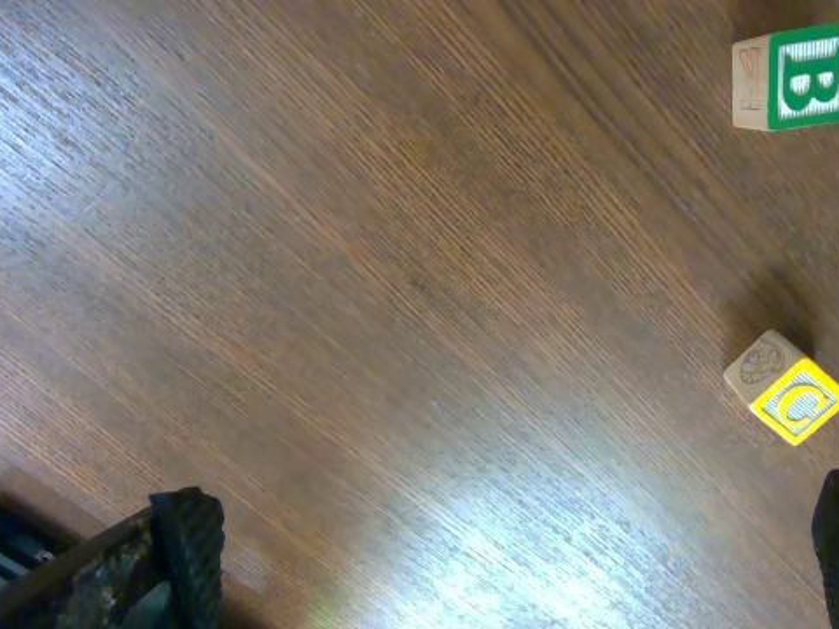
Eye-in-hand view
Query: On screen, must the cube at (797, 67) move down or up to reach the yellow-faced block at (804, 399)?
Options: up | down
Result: down
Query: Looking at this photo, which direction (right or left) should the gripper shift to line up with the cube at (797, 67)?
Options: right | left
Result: right
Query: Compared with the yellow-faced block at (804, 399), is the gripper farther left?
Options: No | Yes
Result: Yes
